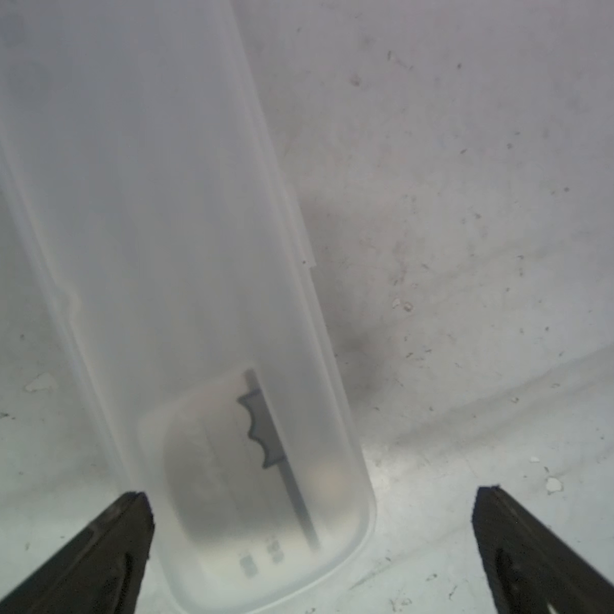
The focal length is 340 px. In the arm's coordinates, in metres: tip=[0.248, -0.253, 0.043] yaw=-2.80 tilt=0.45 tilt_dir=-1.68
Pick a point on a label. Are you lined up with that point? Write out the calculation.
Label: at (219, 479)
Where the gripper would land: (284, 457)
Error right in the image ~ -0.022 m
Error up in the image ~ -0.006 m
Image right, in the arm's axes = (cos(yaw), sin(yaw)) = (cos(-2.80), sin(-2.80)) = (-0.942, -0.335)
Image up, in the arm's axes = (-sin(yaw), cos(yaw)) = (0.335, -0.942)
Move = error right * image right + error up * image up = -0.022 * (-0.942, -0.335) + (-0.006) * (0.335, -0.942) = (0.019, 0.013) m
Target = tip + move = (0.248, -0.253) + (0.019, 0.013) = (0.267, -0.240) m
Distance to move = sqrt(0.019**2 + 0.013**2) = 0.023 m
Lined up (within 0.02 m)? 0.023 >= 0.02, so no
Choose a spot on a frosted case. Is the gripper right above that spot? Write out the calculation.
Frosted case: at (167, 266)
Where the gripper would land: (284, 457)
Error right in the image ~ -0.038 m
Error up in the image ~ 0.061 m
Image right, in the arm's axes = (cos(yaw), sin(yaw)) = (cos(-2.80), sin(-2.80)) = (-0.942, -0.335)
Image up, in the arm's axes = (-sin(yaw), cos(yaw)) = (0.335, -0.942)
Move = error right * image right + error up * image up = -0.038 * (-0.942, -0.335) + 0.061 * (0.335, -0.942) = (0.056, -0.045) m
Target = tip + move = (0.248, -0.253) + (0.056, -0.045) = (0.304, -0.298) m
Distance to move = sqrt(0.056**2 + (-0.045)**2) = 0.072 m
Lined up (within 0.02 m)? 0.072 >= 0.02, so no
